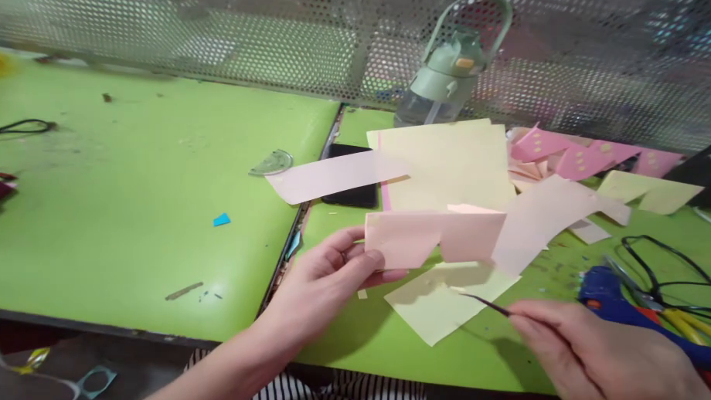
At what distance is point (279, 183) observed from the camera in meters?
0.339

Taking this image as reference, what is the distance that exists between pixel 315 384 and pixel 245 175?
1.738 feet

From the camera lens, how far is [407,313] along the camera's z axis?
238 mm

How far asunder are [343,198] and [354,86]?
0.347 metres

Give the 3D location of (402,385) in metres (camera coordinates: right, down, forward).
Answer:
(0.084, 0.439, 0.390)

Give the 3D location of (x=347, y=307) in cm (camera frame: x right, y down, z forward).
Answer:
(-0.8, 14.3, 23.0)

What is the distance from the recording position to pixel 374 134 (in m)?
0.476

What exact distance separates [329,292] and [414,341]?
0.140 meters

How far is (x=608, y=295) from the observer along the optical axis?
0.946ft

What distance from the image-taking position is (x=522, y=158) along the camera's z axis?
48.2 centimetres

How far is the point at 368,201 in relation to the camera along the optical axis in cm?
34.4

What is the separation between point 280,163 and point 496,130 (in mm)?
372

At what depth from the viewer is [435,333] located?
229mm

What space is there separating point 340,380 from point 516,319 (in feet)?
1.528

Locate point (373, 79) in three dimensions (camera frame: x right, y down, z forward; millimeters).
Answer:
(29, -303, 533)

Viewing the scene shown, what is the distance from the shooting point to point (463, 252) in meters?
0.227

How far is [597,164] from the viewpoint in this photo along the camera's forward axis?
46.6 cm

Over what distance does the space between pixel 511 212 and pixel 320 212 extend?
278mm
